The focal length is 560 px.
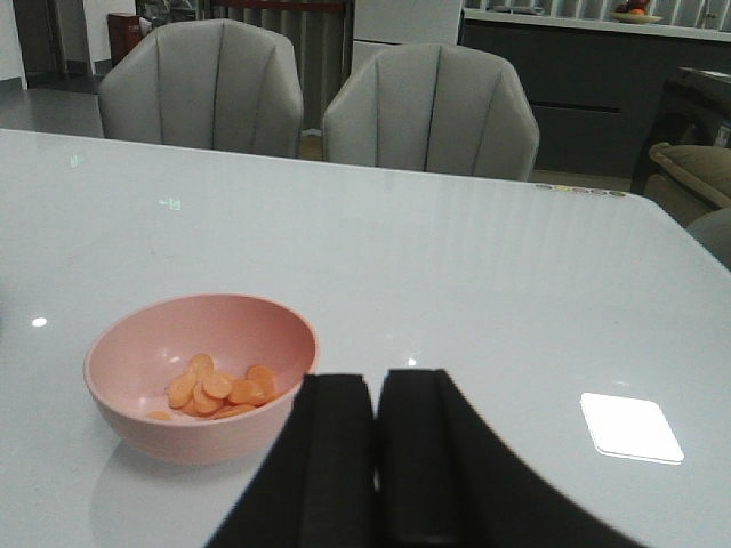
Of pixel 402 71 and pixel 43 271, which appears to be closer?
pixel 43 271

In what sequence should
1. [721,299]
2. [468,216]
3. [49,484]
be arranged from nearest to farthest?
[49,484] < [721,299] < [468,216]

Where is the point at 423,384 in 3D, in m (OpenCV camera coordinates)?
(0.011, 0.023, 0.105)

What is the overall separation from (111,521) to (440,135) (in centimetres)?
114.1

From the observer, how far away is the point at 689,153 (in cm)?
150.0

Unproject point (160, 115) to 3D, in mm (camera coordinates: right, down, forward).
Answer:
(-489, -350, 1370)

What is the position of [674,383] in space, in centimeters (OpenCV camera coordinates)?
(24.4, 9.6, 44.4)

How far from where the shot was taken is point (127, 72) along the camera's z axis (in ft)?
4.274

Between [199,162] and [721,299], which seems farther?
[199,162]

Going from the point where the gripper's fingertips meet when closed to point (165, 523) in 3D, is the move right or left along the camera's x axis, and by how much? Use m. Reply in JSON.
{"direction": "left", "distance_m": 0.106}

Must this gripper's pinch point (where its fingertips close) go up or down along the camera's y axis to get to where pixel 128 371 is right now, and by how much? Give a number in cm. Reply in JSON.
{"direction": "down", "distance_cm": 3.7}

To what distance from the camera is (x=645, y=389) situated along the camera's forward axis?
1.422ft

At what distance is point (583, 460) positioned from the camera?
36.0 centimetres

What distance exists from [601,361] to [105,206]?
571 millimetres

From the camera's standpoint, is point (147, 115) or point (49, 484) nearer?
point (49, 484)

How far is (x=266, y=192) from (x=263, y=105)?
620 millimetres

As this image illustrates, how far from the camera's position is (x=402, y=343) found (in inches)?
18.26

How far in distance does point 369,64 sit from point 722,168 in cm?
88.5

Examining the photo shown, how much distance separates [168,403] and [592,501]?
26.4cm

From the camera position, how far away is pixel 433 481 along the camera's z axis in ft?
0.260

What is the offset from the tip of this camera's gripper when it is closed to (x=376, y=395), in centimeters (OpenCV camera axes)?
(0.7, 6.4, 28.4)

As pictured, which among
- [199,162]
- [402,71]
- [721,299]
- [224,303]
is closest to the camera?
[224,303]

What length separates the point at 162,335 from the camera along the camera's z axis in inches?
14.78

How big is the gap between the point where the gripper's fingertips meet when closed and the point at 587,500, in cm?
27.3

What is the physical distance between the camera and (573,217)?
767 mm

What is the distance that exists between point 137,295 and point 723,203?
127.4cm

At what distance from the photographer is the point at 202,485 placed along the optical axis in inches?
12.56
